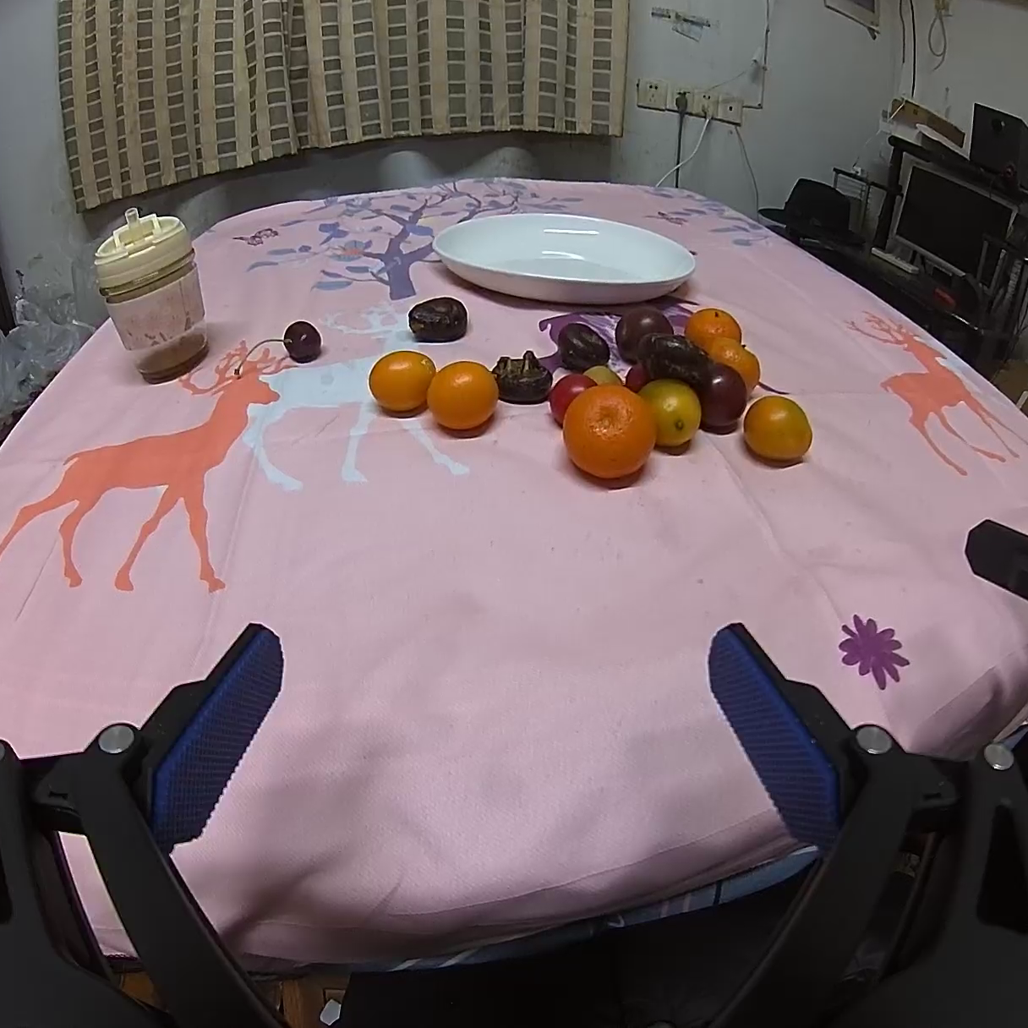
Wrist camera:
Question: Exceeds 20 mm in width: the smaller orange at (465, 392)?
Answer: yes

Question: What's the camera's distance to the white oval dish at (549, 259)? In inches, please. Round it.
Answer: 20 in

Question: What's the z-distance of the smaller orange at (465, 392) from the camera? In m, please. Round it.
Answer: 0.27 m

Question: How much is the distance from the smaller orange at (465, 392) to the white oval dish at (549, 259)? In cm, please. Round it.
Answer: 31 cm

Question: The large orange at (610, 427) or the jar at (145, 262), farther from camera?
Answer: the jar

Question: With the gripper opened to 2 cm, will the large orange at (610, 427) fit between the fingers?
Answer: no

